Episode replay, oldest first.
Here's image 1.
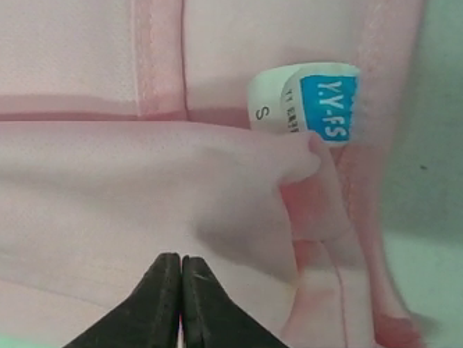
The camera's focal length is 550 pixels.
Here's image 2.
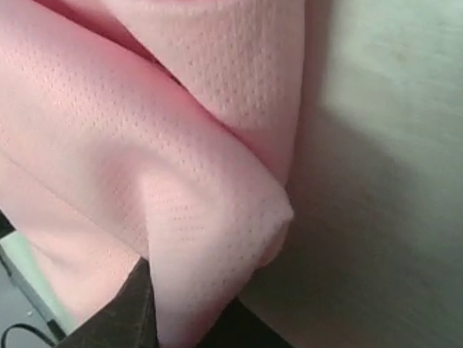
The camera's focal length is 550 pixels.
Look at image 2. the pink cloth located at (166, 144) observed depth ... 9 cm.
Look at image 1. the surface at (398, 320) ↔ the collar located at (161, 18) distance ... 12 cm.
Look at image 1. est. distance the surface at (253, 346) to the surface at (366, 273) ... 9 cm.
